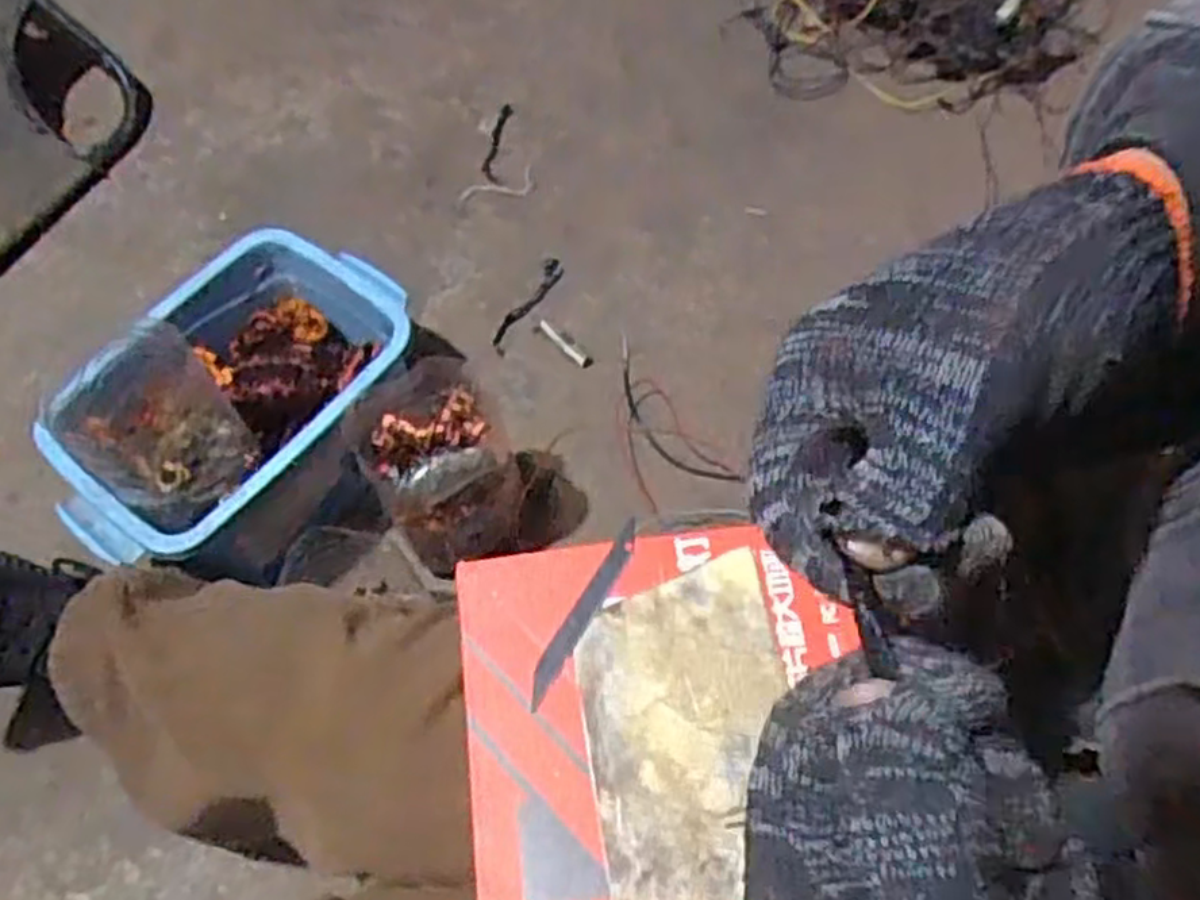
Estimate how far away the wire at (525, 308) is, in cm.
97.4
